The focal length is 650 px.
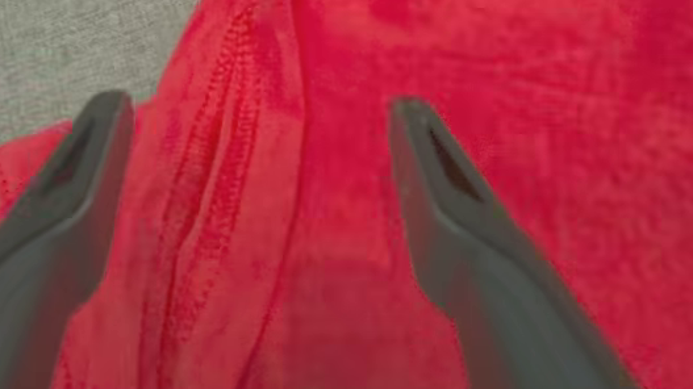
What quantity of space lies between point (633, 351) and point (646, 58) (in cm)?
6.0

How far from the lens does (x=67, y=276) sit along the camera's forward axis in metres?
0.076

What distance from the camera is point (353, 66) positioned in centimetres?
15.4

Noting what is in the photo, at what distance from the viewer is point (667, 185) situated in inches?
5.59

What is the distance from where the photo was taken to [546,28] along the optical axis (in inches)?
5.81

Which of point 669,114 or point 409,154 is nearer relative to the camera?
point 409,154

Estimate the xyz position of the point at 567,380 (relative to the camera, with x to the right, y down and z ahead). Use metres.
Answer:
(0.021, 0.017, 0.069)

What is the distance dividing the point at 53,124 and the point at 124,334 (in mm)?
63

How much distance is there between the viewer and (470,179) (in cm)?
8.9

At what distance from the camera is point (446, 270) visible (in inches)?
3.33

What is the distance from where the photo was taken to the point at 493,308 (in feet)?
0.250

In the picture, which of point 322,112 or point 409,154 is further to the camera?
point 322,112

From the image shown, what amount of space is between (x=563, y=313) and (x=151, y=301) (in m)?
0.089

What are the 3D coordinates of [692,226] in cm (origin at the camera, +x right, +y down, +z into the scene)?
(6.8, 0.6, 14.2)

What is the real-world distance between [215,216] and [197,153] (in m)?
0.015

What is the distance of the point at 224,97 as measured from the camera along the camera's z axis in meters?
0.150

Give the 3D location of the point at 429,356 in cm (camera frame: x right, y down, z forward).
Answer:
(1.6, 3.3, 14.6)

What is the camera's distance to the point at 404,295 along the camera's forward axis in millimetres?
147

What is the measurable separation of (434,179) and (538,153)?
0.215ft

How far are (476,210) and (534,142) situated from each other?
2.70 inches

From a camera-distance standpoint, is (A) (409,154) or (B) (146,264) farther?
(B) (146,264)
